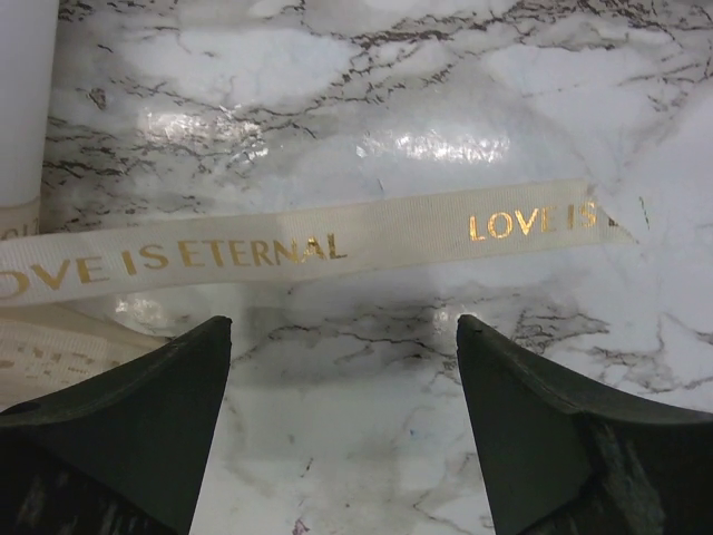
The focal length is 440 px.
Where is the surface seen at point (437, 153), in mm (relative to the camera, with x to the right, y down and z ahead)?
(28, -42, 158)

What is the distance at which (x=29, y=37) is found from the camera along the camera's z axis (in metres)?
0.113

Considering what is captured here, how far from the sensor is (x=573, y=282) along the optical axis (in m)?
0.172

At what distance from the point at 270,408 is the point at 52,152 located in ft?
0.394

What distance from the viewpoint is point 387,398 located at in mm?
176

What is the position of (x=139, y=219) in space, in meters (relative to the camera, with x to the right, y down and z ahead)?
(-0.078, -0.018, 0.154)

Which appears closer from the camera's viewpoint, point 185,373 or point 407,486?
point 185,373

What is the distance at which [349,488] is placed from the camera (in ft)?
0.602

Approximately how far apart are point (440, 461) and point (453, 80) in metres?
0.151

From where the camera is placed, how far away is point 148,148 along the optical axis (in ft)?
0.489

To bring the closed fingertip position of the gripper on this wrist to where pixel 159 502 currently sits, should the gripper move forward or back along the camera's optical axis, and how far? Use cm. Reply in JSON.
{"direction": "back", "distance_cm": 5.3}

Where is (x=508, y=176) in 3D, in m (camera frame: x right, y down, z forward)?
(0.055, -0.035, 0.161)

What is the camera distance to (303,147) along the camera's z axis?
15.3 centimetres

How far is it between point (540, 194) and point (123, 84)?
15.2cm

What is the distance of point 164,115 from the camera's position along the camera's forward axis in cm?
14.7

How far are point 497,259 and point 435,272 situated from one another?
25 millimetres

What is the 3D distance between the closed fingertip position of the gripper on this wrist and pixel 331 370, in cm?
3.0

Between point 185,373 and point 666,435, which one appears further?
point 185,373

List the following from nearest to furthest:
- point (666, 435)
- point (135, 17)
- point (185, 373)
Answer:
1. point (666, 435)
2. point (185, 373)
3. point (135, 17)

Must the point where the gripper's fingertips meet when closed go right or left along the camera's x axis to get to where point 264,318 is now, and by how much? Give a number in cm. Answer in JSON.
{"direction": "left", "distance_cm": 3.0}

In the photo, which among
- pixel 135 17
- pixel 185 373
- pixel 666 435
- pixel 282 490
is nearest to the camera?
pixel 666 435

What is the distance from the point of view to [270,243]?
0.511 ft

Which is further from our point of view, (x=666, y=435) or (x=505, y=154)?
(x=505, y=154)

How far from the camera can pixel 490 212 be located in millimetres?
164

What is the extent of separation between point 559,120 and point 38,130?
0.555 feet

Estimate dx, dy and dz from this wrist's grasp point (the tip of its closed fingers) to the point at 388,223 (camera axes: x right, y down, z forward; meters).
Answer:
(0.017, -0.037, 0.012)

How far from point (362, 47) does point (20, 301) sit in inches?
4.94
